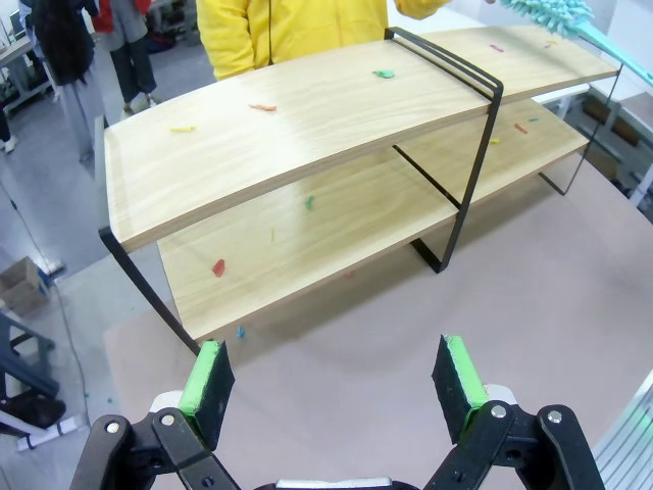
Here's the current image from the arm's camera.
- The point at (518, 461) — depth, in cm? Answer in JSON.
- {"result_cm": 8.5}
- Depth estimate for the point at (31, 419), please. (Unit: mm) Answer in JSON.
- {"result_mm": 1097}
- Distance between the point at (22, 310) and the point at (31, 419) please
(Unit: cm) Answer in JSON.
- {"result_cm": 67.4}
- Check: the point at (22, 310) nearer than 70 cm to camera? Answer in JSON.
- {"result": false}
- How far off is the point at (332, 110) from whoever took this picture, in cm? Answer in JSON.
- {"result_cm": 34.8}
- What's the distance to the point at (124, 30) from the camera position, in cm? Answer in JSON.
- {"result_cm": 207.7}
